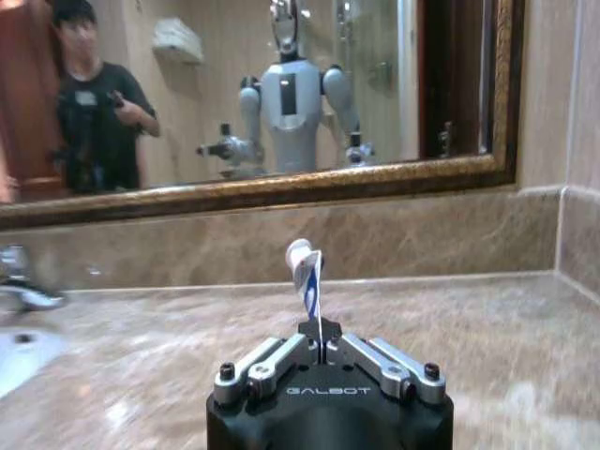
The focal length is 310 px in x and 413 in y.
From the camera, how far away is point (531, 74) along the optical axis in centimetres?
53.3

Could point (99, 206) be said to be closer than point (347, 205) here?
No

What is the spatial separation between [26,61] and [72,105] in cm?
91.5

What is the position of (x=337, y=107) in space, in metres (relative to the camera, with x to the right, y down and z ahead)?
(0.162, -0.419, 1.381)

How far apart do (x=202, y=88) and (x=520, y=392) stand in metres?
3.014

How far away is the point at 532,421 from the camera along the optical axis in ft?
1.008

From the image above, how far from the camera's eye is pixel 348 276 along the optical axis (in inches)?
25.05

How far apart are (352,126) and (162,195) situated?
3.183ft

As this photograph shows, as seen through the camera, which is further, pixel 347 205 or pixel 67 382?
pixel 347 205

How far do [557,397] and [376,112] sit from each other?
2627mm

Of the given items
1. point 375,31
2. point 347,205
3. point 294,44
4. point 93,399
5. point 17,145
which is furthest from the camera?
point 375,31

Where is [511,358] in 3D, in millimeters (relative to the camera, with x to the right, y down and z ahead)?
(267, 122, 385)

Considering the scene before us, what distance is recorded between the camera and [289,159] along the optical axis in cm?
138.4

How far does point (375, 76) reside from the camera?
271.4 cm

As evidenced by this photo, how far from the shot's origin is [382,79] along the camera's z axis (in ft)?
8.844

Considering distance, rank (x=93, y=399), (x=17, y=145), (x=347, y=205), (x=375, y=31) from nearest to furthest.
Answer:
(x=93, y=399)
(x=347, y=205)
(x=17, y=145)
(x=375, y=31)

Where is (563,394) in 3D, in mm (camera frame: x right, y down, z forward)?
(286, 134, 330)

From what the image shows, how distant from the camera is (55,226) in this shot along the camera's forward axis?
2.549 feet

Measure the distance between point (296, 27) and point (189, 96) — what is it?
1.800 meters

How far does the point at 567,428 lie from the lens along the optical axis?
0.971ft

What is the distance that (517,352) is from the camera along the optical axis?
0.392 meters

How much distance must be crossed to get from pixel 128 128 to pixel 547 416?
6.255 feet

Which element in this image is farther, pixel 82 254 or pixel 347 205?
pixel 82 254
